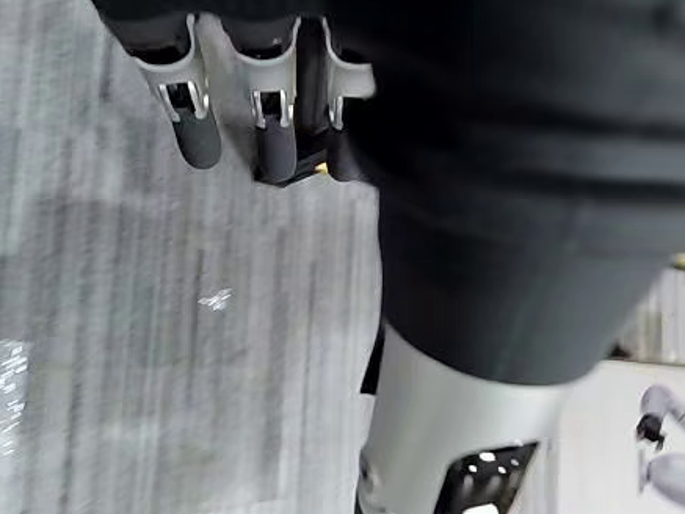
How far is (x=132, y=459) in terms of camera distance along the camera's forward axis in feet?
1.780

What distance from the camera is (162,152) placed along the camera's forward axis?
0.605 metres

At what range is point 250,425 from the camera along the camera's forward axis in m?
0.617

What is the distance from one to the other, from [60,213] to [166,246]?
121mm

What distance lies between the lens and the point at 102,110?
58.0 centimetres

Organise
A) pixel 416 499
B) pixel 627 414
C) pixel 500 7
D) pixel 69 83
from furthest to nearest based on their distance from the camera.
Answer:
pixel 627 414
pixel 69 83
pixel 416 499
pixel 500 7

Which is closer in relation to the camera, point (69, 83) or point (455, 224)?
point (455, 224)

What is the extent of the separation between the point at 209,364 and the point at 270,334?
90 mm

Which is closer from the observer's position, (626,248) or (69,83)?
(626,248)

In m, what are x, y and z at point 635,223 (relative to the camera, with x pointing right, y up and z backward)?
(0.032, 0.004, -0.052)

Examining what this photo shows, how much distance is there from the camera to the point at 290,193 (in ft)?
2.225

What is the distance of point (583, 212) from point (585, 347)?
2.4 centimetres

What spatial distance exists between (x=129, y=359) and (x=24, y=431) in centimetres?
12.7

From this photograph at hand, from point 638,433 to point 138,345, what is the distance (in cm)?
97.4

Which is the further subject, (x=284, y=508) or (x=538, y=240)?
(x=284, y=508)

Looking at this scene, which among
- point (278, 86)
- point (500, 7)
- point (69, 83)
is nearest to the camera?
point (500, 7)

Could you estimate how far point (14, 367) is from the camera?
0.512m

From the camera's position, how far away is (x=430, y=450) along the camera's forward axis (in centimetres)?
7.8

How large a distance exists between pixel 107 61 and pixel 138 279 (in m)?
0.271

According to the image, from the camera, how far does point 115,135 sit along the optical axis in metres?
0.584

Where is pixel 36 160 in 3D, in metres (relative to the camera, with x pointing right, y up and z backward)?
(-0.347, 0.109, -0.540)

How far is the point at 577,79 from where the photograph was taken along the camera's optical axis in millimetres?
45

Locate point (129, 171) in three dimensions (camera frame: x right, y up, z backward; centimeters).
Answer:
(-26.1, 10.4, -58.2)
